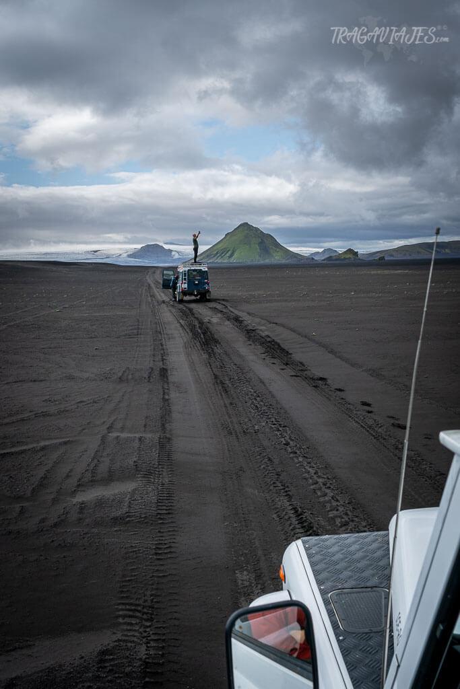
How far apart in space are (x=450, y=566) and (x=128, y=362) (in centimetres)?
1180

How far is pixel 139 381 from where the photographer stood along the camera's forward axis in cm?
1068

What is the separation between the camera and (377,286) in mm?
42156

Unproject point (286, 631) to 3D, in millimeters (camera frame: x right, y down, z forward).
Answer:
(244, 1238, 2029)

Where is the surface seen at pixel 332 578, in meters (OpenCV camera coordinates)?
(0.53, 1.21, 2.42)

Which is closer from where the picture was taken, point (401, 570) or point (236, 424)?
point (401, 570)

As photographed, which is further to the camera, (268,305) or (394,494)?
(268,305)

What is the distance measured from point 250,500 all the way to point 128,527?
1441 mm

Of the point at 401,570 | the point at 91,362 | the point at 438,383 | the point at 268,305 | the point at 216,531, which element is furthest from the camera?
the point at 268,305

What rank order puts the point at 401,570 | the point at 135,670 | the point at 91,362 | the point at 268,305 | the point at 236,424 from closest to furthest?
the point at 401,570 → the point at 135,670 → the point at 236,424 → the point at 91,362 → the point at 268,305

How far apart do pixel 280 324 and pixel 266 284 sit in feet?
92.6

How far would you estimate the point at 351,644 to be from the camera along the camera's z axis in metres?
2.01

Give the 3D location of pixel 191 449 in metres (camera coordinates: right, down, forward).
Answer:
(-0.57, 1.56, 7.03)

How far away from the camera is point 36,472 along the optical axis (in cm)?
635

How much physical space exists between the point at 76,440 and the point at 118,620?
395cm

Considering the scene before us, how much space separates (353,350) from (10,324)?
1435cm

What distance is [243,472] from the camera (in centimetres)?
628

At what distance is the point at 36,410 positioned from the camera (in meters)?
8.86

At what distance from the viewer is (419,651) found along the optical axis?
1.33m

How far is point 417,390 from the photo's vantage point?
381 inches

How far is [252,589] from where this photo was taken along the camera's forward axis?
411cm

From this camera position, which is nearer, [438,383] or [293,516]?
[293,516]

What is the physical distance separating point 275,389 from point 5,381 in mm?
6220
